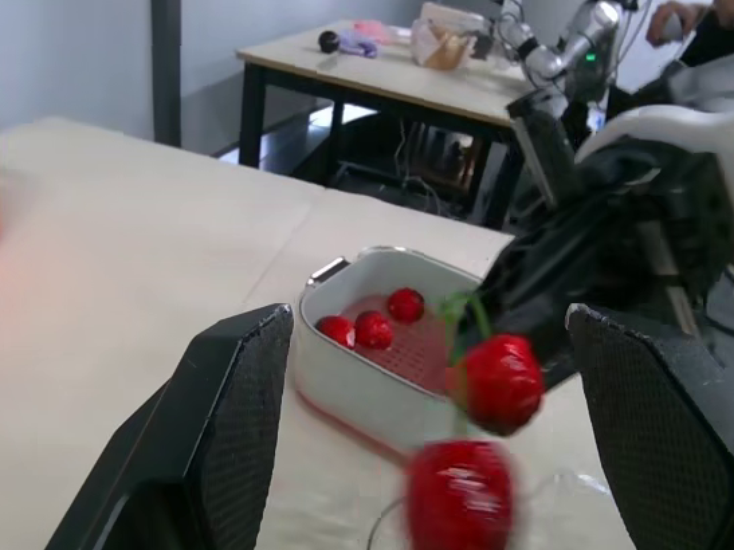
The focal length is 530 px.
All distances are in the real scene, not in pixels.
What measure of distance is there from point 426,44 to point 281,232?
1.117 m

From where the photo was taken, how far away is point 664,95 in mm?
190

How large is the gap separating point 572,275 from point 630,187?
0.105ft

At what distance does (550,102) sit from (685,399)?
12.6cm

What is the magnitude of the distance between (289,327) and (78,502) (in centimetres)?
4.8

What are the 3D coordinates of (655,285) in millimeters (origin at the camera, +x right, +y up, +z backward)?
(89, -3, -159)

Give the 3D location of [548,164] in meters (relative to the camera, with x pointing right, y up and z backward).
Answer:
(0.056, 0.034, -0.163)

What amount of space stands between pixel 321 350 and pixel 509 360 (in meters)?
0.221

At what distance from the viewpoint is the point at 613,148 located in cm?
16.2

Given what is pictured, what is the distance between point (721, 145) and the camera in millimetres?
150

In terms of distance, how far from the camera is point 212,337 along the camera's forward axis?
0.252ft

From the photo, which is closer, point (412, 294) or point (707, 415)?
point (707, 415)

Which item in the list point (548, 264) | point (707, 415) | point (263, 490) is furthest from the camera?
point (548, 264)

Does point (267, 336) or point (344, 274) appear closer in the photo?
point (267, 336)

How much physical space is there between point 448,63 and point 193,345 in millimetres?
1594

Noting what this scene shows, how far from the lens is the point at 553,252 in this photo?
0.150m

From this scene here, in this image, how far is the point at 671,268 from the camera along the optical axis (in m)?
0.154

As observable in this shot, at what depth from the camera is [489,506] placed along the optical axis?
91 mm

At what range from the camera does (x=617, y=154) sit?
160mm

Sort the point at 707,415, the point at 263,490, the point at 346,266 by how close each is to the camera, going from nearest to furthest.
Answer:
the point at 707,415 → the point at 263,490 → the point at 346,266

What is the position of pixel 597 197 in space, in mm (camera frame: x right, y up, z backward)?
(69, 23, -156)

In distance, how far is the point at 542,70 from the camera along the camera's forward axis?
4.293ft

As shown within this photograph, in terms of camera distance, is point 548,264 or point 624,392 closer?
point 624,392
